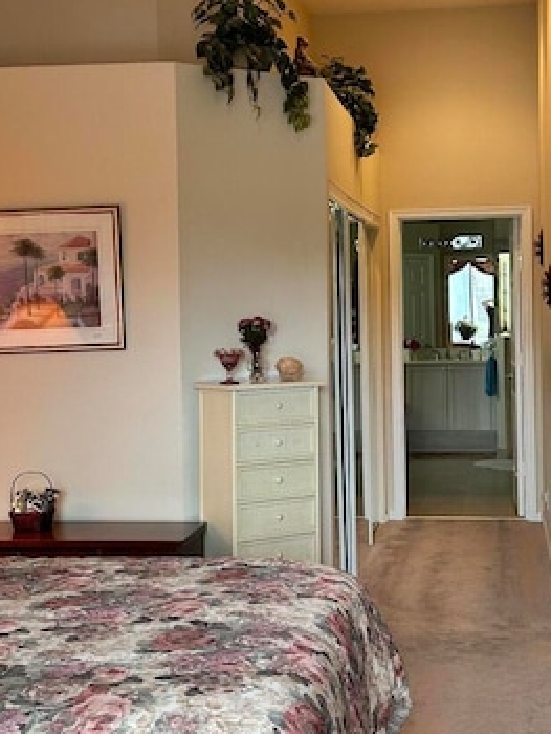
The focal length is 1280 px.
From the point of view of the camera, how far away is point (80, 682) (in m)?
2.34

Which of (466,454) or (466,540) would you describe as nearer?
(466,540)

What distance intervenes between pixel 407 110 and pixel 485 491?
3128 millimetres

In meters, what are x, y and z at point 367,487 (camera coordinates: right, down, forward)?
(0.59, 0.77, 8.22)

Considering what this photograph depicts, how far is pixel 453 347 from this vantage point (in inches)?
494

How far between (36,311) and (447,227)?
7815 millimetres

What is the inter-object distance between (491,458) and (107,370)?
23.7ft

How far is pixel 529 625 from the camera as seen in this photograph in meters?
5.59

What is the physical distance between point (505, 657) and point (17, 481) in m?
2.10

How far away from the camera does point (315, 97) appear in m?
5.42

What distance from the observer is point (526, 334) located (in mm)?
8493

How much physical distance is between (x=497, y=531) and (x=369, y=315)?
1.57 m

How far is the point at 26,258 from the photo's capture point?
527 centimetres

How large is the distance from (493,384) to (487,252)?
1.29 meters

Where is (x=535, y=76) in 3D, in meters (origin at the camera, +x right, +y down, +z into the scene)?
(1.67, -1.86, 8.12)

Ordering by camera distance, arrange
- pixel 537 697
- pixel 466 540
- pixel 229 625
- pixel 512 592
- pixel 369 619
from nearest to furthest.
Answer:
1. pixel 229 625
2. pixel 369 619
3. pixel 537 697
4. pixel 512 592
5. pixel 466 540

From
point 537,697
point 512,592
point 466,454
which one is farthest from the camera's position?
point 466,454

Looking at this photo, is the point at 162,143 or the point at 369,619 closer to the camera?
the point at 369,619

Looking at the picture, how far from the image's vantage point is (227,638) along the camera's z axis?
261 centimetres

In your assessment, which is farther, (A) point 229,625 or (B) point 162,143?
(B) point 162,143

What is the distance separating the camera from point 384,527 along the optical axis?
8265mm

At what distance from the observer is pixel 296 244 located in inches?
215

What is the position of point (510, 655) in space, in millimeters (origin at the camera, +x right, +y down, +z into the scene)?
(933, 1142, 5115)
